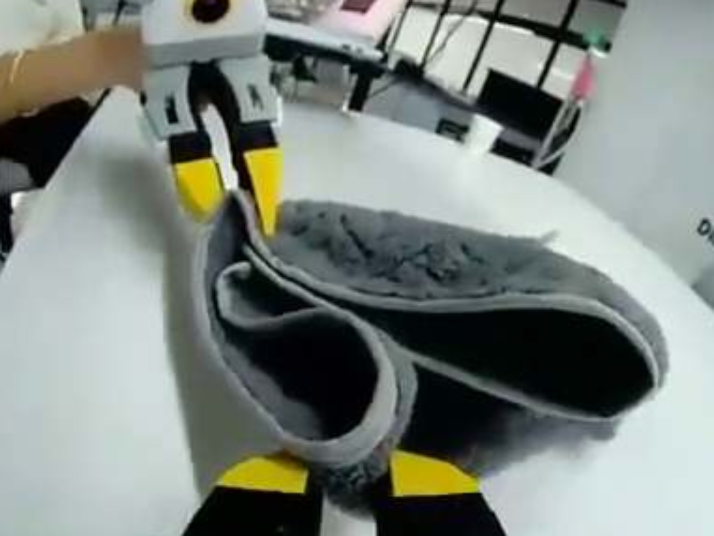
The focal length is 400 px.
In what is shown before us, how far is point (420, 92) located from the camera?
2232 mm

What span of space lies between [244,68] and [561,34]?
436.0 centimetres

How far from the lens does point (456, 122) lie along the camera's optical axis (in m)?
2.299

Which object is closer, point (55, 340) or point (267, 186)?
point (55, 340)

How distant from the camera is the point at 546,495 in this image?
15.3cm

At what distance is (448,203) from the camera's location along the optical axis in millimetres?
453

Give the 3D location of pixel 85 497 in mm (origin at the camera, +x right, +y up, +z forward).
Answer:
(-85, -74, 89)

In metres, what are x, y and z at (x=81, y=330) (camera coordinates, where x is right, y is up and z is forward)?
(-0.118, -0.027, 0.140)

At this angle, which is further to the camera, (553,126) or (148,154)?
(553,126)

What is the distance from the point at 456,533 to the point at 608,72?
10.869 feet

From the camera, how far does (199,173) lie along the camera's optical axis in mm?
187

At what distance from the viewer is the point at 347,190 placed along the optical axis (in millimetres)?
375

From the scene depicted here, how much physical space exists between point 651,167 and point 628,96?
1.813ft

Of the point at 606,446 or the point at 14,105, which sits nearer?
the point at 606,446

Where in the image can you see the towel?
(463, 312)

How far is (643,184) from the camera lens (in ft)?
7.329

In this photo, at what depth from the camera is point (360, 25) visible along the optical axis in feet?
2.010

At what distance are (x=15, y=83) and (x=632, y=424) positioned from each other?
1.864ft
